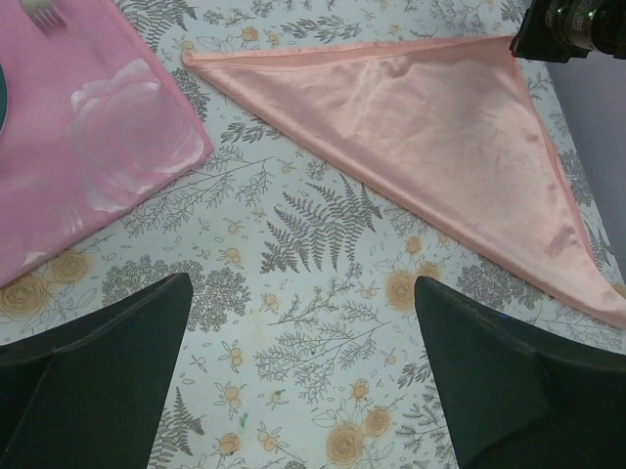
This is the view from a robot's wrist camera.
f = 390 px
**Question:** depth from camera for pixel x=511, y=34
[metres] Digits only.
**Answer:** 0.575

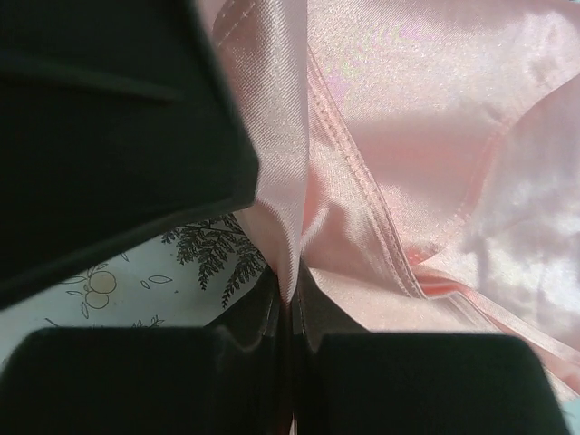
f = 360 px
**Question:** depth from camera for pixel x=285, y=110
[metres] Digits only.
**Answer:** 0.104

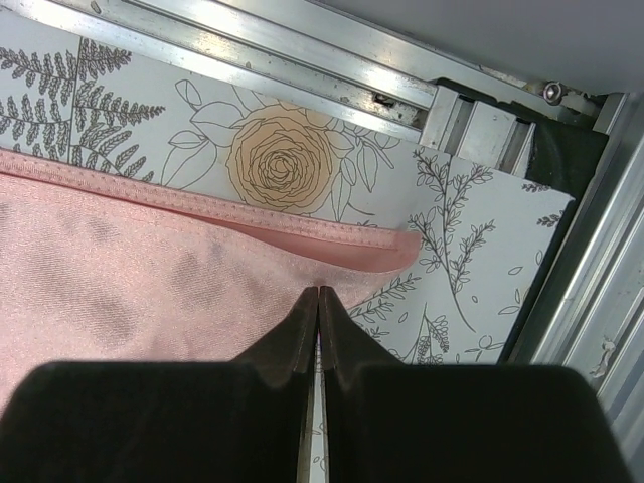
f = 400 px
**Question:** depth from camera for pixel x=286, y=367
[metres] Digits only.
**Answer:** 0.077

